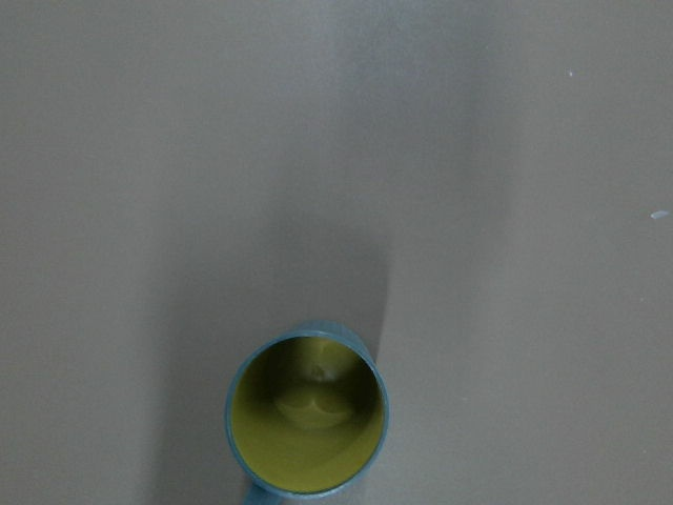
The spot at (288,255) has a depth from the camera of 34.8 centimeters.
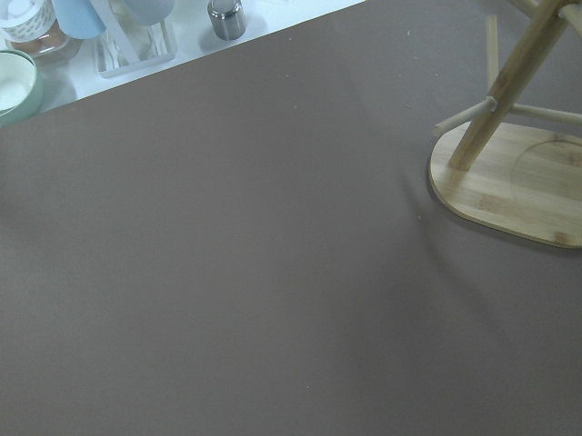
The spot at (215,403) has a depth from the camera of 43.4 centimeters.
